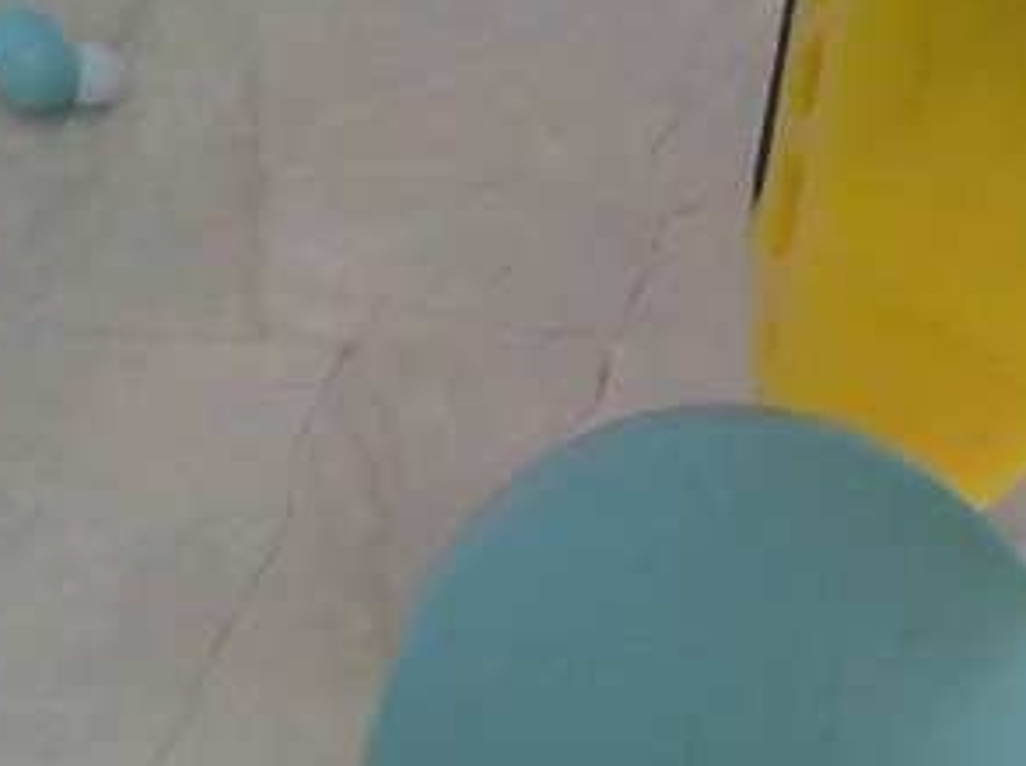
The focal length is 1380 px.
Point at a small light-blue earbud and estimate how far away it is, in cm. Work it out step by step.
Location: (36, 68)
Opposite edges: (19, 110), (63, 35)
Apparent size = √((63 − 19)² + (110 − 35)²) = 87 px
True size ≈ 1.7 cm
Depth = focal length × true size ÷ apparent size = 1380 × 1.7 ÷ 87 = 27.0 cm
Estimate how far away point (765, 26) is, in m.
0.35
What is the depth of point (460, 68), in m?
0.31
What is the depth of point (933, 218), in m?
0.11
